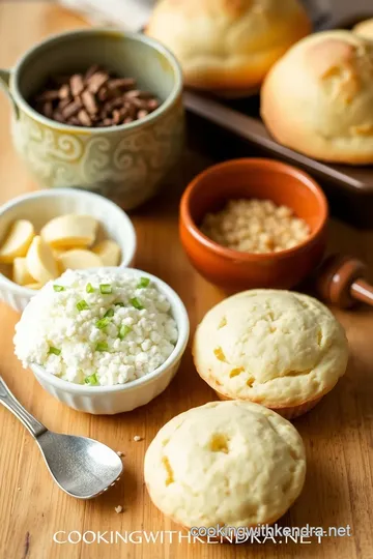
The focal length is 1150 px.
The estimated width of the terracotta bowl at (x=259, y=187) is 0.08 metres.
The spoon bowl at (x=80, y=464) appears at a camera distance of 0.55 metres.
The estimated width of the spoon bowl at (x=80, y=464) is 0.03 metres.
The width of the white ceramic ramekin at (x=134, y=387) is 0.07 metres.
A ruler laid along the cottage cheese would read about 0.08 metres.
